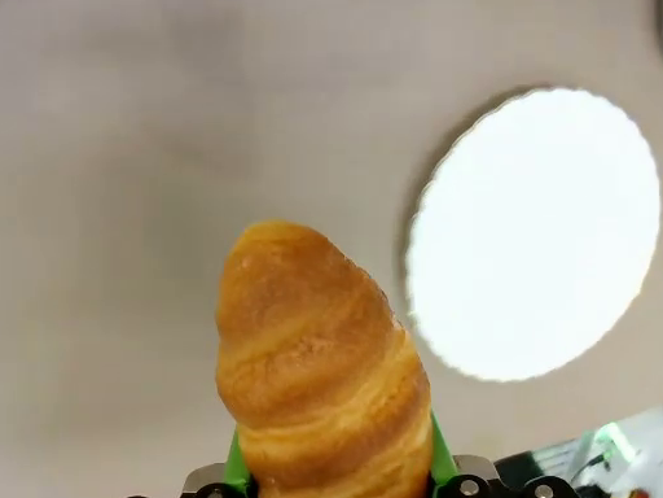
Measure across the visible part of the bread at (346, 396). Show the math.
True span ~ 4.7 cm
Endpoints: (238, 432), (423, 371)
Span in the image = sqrt((423 - 238)**2 + (432 - 371)**2) = 195 px
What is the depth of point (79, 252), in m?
0.253
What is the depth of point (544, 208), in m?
0.283
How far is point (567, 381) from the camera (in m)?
0.388
